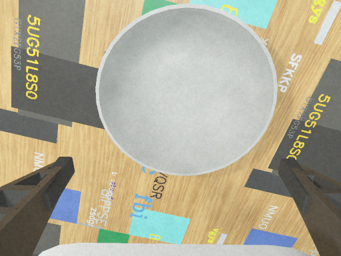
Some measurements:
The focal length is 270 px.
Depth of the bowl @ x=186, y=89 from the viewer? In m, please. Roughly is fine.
0.30 m
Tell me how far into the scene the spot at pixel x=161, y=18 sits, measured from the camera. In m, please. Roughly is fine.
0.23 m
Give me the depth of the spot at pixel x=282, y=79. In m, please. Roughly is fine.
0.29 m
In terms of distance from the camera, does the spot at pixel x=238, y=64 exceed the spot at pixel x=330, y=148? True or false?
false
